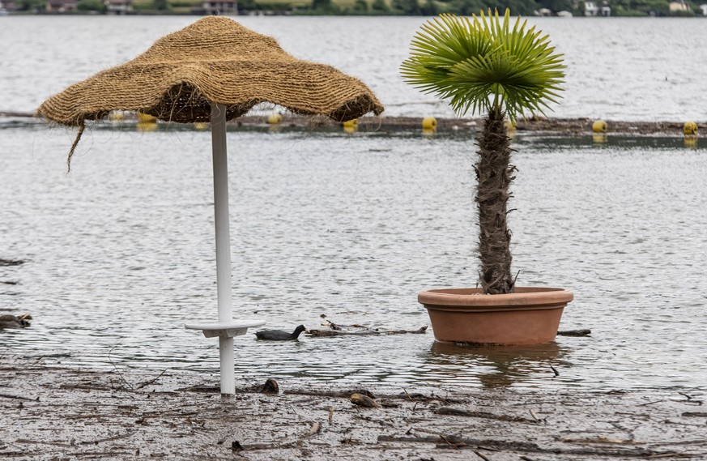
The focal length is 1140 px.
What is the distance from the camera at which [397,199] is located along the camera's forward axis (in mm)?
27656

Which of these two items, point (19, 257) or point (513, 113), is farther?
point (19, 257)

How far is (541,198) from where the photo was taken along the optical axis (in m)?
27.4

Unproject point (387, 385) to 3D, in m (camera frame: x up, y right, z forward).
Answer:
(-1.34, 0.30, 9.91)

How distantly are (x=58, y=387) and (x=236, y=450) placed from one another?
2651mm

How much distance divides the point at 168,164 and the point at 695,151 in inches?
714

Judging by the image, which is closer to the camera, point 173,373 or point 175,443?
point 175,443

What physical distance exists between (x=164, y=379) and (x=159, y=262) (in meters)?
8.59

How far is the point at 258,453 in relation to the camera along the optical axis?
295 inches

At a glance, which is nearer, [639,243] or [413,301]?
[413,301]

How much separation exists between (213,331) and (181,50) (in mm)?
2214

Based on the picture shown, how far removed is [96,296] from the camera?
15.4 metres

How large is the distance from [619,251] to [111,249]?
347 inches

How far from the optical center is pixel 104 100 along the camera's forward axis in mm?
8242

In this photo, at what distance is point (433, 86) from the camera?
40.0 ft

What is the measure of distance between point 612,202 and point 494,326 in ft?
53.2

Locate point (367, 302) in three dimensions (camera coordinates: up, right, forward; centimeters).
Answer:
(-93, 18, 1473)

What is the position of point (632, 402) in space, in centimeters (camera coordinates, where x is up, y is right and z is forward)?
(-135, 220, 899)

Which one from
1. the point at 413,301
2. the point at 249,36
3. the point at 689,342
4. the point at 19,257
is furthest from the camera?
the point at 19,257

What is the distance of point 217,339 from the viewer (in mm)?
12539

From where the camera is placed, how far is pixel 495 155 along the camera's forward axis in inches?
456

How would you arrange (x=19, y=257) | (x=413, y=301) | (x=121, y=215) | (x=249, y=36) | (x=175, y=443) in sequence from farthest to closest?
1. (x=121, y=215)
2. (x=19, y=257)
3. (x=413, y=301)
4. (x=249, y=36)
5. (x=175, y=443)

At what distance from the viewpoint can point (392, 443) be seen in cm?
767
